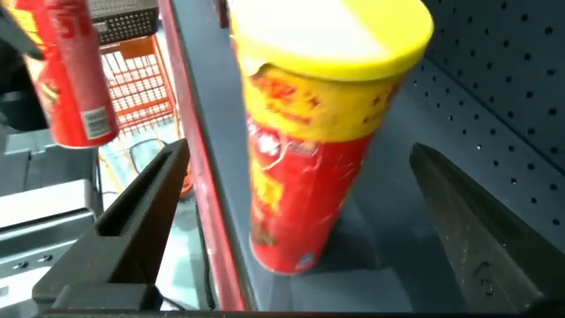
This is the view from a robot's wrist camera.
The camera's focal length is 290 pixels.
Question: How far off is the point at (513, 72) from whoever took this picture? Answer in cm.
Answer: approx. 28.1 centimetres

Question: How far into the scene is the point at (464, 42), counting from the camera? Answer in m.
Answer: approx. 0.323 metres

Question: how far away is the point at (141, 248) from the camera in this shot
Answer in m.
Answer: approx. 0.078 metres

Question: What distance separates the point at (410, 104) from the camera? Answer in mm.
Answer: approx. 413 millimetres

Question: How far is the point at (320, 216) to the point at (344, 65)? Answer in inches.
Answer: approx. 3.9 inches

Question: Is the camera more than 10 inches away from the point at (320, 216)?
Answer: nope

